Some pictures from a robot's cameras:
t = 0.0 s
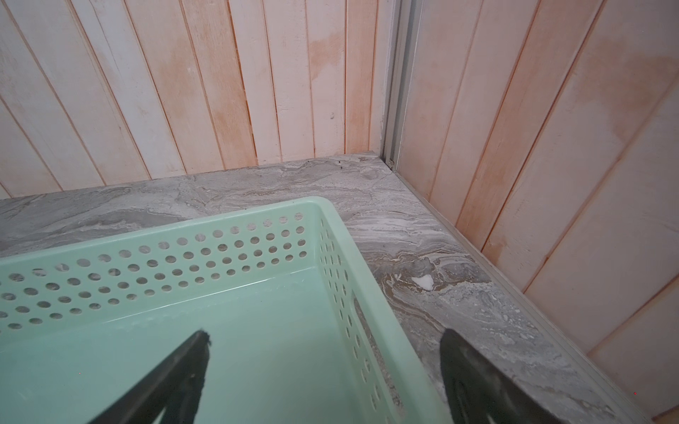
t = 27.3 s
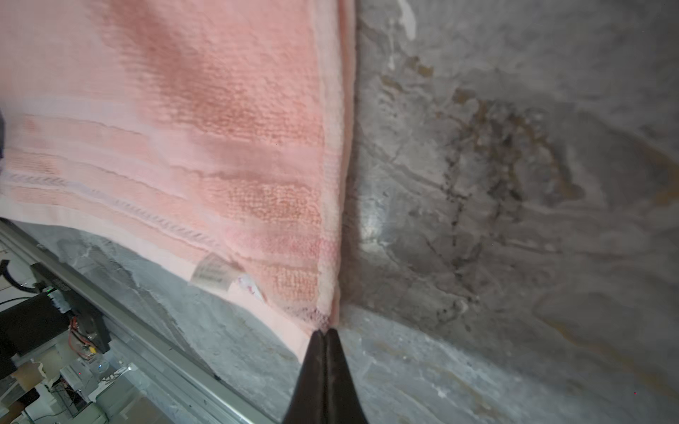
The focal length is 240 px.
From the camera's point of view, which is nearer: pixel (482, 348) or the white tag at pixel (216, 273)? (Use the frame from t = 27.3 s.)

pixel (482, 348)

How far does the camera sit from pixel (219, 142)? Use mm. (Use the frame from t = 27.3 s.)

87

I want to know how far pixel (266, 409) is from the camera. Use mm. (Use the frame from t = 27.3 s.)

183

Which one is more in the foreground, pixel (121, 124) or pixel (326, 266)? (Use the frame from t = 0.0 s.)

pixel (326, 266)

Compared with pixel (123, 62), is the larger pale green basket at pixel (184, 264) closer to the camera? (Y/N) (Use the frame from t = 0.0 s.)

Y

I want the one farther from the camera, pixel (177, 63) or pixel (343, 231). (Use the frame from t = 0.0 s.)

pixel (177, 63)

